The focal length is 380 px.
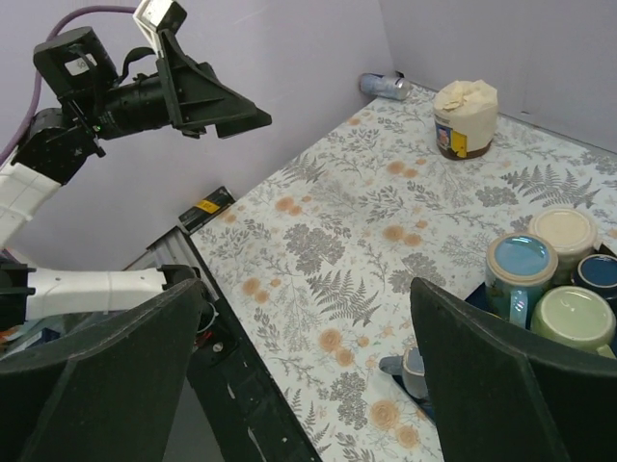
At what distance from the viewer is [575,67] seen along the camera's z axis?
0.648m

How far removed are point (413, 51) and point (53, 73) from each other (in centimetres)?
83.3

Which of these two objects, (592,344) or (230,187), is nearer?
(592,344)

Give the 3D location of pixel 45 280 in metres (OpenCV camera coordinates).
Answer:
(-0.384, 0.066, 0.547)

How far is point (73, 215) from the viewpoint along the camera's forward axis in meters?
0.817

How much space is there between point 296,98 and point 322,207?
314 millimetres

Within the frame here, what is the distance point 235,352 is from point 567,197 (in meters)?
0.645

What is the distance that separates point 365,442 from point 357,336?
15.9 cm

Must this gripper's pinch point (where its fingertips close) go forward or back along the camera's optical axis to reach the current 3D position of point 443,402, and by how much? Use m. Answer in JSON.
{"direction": "back", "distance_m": 0.040}

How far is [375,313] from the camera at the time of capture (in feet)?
2.103

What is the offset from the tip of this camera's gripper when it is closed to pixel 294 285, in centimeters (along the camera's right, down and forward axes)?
(-2.6, 7.8, 58.7)

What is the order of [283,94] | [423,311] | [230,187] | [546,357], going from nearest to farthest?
[546,357], [423,311], [283,94], [230,187]

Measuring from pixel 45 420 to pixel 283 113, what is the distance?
37.77 inches

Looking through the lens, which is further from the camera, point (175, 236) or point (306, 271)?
point (175, 236)

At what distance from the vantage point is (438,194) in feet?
2.450

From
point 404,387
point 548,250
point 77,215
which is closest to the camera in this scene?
point 548,250

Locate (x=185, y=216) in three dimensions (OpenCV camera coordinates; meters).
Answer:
(-0.306, -0.048, 0.940)

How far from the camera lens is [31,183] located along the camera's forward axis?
1.440ft

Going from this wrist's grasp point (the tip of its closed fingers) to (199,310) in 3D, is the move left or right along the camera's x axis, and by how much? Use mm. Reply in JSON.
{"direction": "left", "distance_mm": 40}

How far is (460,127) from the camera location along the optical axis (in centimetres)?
71.6

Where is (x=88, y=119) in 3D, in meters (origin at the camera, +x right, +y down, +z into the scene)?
(-0.257, -0.135, 0.437)

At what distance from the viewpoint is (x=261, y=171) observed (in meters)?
1.016

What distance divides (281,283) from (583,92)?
647 mm

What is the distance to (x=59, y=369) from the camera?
65 mm

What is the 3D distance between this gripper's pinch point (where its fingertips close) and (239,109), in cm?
31.0

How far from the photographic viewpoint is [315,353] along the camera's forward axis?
2.082 ft

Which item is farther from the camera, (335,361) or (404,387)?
(335,361)
